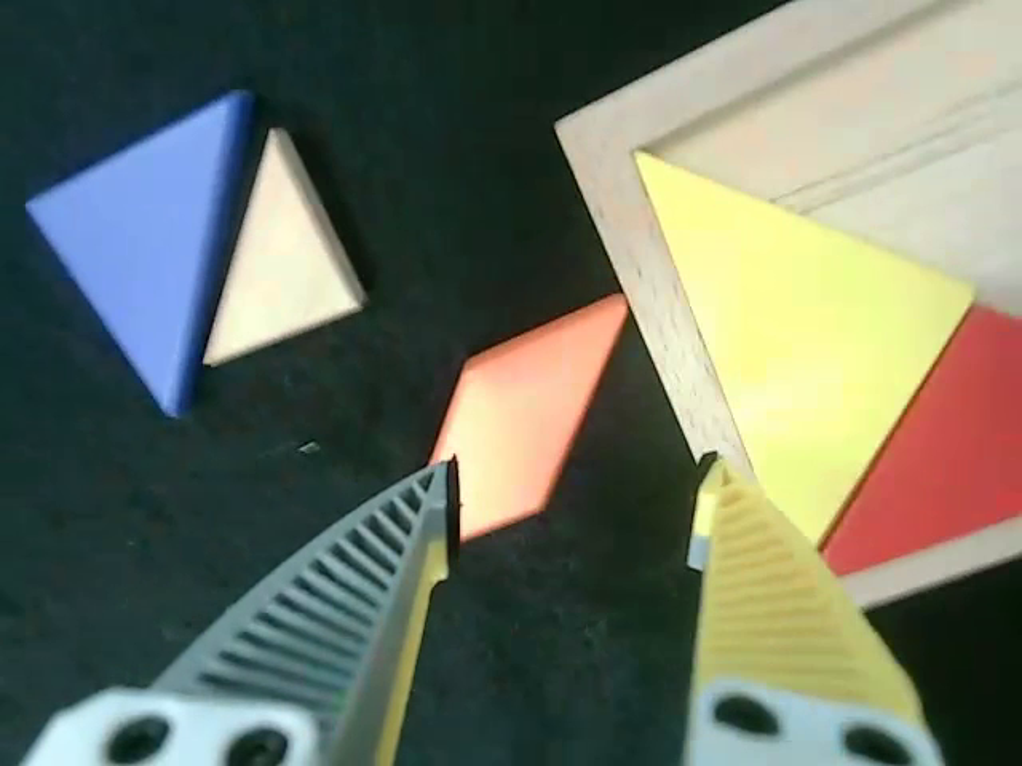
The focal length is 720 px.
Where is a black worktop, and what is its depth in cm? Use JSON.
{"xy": [481, 96], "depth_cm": 13.0}
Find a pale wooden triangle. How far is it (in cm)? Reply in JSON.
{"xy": [280, 264], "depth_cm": 13.7}
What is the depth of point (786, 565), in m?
0.097
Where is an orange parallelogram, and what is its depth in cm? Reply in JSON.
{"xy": [527, 407], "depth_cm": 15.1}
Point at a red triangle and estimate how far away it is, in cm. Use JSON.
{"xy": [942, 463], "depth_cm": 14.9}
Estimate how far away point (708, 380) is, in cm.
14.6
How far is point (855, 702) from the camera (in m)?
0.075
